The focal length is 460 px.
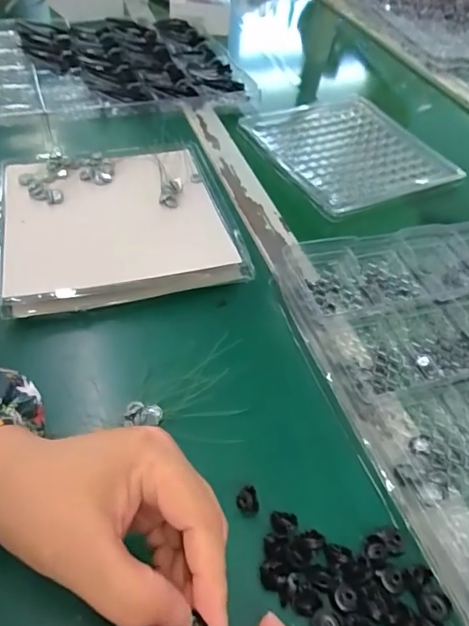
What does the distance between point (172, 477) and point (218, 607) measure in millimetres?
51

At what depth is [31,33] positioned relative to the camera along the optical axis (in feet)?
2.332

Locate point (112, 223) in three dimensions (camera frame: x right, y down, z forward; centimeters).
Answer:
(-11.8, -8.6, 43.7)

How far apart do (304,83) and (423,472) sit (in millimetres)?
1165

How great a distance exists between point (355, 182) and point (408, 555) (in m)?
0.414

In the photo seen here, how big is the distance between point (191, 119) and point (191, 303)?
1.062 feet

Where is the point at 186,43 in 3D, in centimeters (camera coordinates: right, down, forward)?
(-8.1, -45.4, 76.3)

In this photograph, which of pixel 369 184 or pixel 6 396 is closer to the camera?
pixel 6 396

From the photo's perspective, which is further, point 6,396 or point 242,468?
point 242,468

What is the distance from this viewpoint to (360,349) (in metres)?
0.354

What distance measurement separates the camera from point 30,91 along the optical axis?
1.948 ft

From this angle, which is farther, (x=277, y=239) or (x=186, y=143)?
(x=186, y=143)

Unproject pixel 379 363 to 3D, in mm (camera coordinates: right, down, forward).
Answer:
(106, 37, 347)

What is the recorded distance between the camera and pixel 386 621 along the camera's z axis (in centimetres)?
24.7

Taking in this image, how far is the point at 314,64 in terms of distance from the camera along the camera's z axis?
1.187m

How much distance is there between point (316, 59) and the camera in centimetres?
116.1

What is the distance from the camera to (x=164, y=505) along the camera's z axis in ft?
0.599

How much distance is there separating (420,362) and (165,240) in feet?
0.817

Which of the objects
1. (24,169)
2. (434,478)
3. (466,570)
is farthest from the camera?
(24,169)

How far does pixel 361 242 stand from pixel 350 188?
0.152m

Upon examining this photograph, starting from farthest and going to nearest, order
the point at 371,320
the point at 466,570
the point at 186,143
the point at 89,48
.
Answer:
1. the point at 89,48
2. the point at 186,143
3. the point at 371,320
4. the point at 466,570

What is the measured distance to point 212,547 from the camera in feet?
0.596

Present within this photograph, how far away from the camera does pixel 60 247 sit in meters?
0.429
